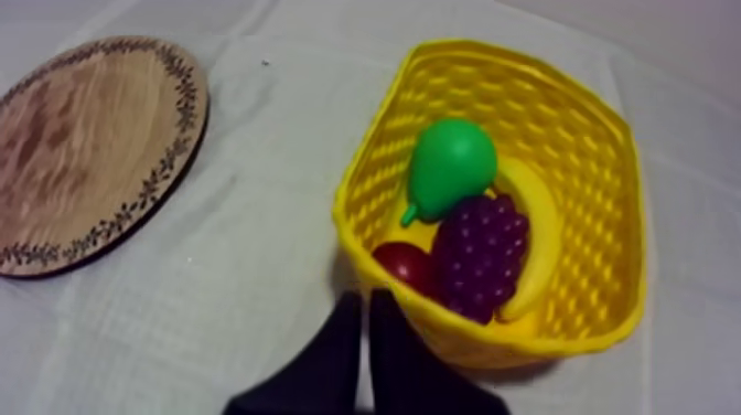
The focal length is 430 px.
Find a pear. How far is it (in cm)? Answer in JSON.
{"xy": [451, 163], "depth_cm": 29.0}
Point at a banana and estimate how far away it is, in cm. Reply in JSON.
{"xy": [544, 237], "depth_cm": 30.5}
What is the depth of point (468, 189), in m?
0.295
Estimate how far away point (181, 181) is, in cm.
32.0
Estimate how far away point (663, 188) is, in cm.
38.8
